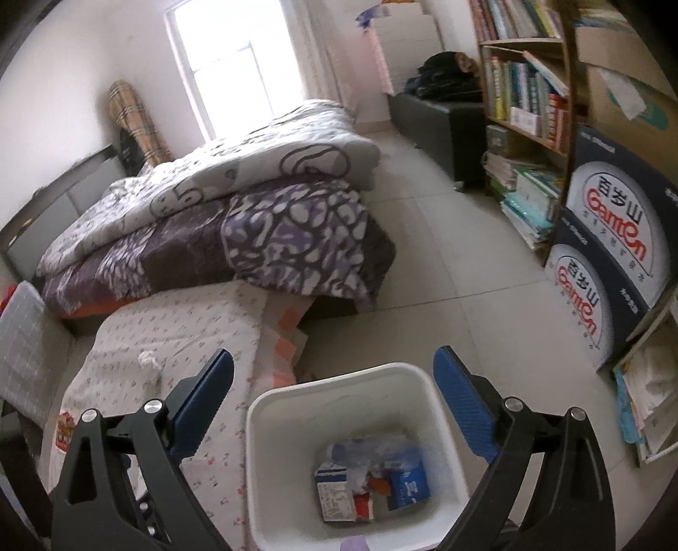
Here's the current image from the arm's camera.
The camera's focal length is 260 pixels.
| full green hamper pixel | Not in the image. |
| proximity winner the white plastic wastebasket located at (441, 428) vs pixel (258, 291) | The white plastic wastebasket located at (441, 428). |
| sensor-to-floor located at (445, 271) distance | 72.5 centimetres. |
